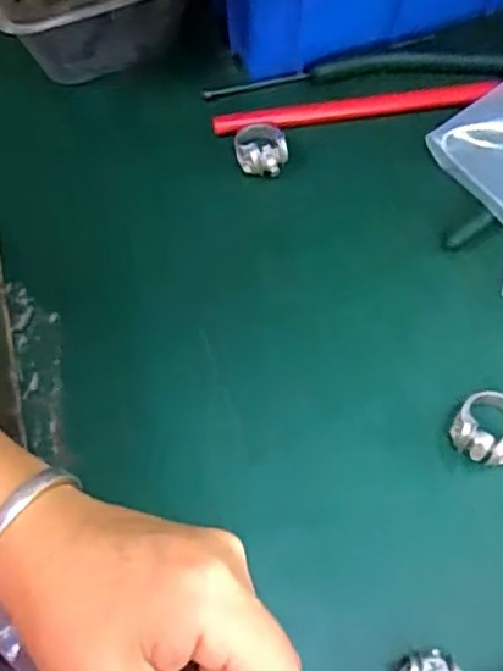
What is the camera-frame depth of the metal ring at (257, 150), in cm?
38.8
